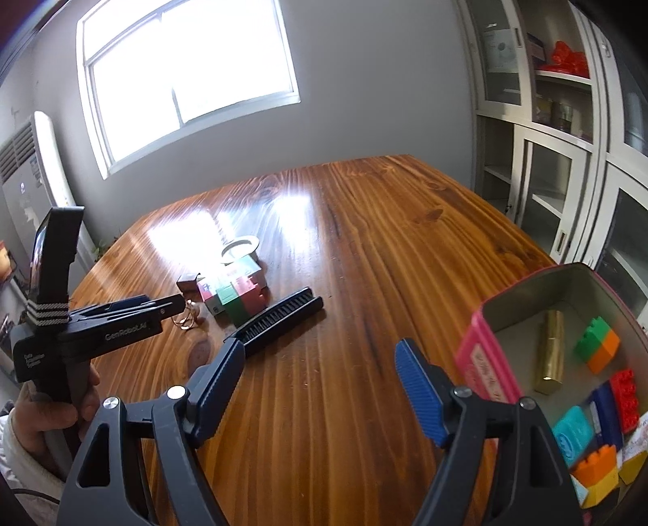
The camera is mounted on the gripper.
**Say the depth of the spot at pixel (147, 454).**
Roughly 13.8 centimeters from the viewpoint.

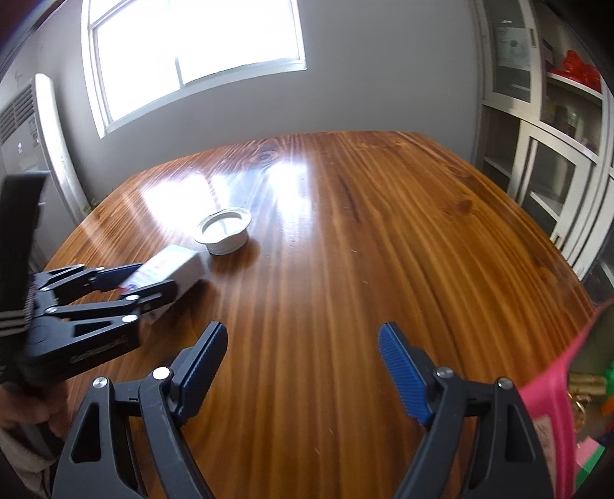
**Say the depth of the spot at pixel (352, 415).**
Roughly 11.6 centimeters from the viewpoint.

